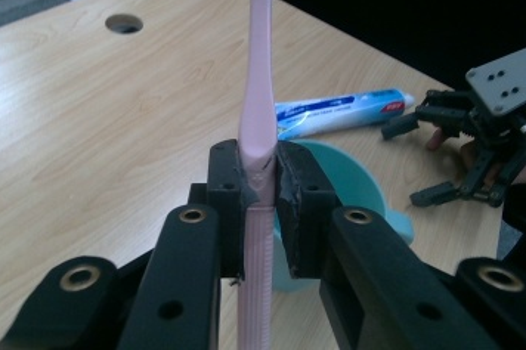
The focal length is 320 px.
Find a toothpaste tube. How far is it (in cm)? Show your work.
Location: (311, 117)
Endpoints: (342, 96), (347, 128)
Size in pixels = √((347 − 342)² + (128 − 96)²) = 32 px
Real size ≈ 3.8 cm
Distance = focal length × real size ÷ size in pixels = 320 × 3.8 ÷ 32 = 38.0 cm
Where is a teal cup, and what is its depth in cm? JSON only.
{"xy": [355, 183], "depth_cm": 23.0}
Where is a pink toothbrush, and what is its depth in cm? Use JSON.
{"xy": [259, 124], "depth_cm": 9.4}
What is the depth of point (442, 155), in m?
0.39
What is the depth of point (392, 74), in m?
0.48
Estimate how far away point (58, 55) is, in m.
0.38
